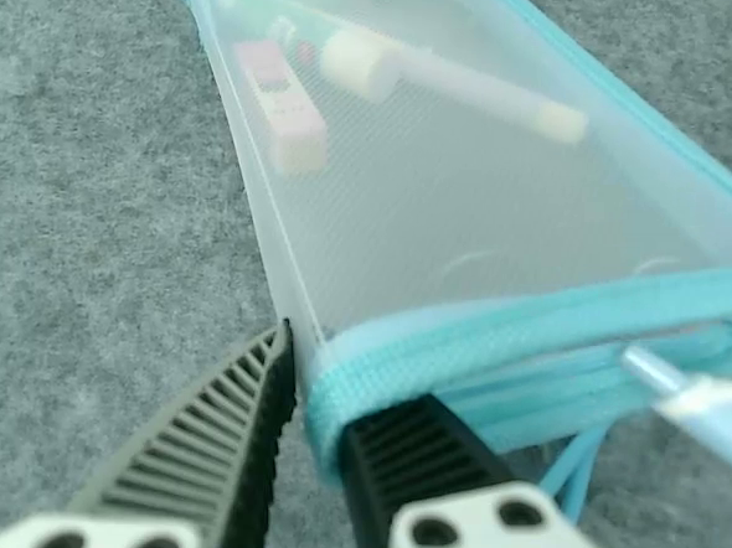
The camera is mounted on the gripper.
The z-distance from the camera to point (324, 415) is 4.1 inches.
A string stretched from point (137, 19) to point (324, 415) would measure 7.6 inches.
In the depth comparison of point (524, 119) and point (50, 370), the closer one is point (50, 370).
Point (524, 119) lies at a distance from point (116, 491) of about 7.4 inches.
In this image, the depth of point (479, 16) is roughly 9.3 inches.
